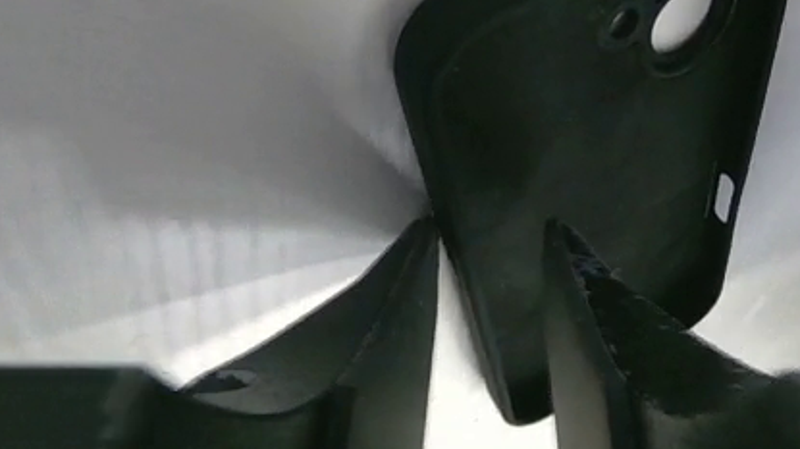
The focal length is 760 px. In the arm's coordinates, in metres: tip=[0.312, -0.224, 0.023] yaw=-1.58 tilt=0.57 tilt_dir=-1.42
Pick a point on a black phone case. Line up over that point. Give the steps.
Black phone case: pixel (546, 112)
Spot straight below the gripper: (485, 229)
Gap right in the picture ≈ 0.014 m
Gap up in the picture ≈ 0.025 m
Picture right, in the arm's axes = (cos(yaw), sin(yaw)) = (cos(-1.58), sin(-1.58)) = (-0.009, -1.000)
Picture up, in the arm's axes = (-sin(yaw), cos(yaw)) = (1.000, -0.009)
Move = gap right × picture right + gap up × picture up = 0.014 × (-0.009, -1.000) + 0.025 × (1.000, -0.009) = (0.025, -0.014) m
New position = tip + move = (0.312, -0.224) + (0.025, -0.014) = (0.337, -0.238) m
Distance to move = √(0.025² + (-0.014)²) = 0.029 m
Lined up to begin with (within 0.02 m)? 0.029 ≥ 0.02, so no
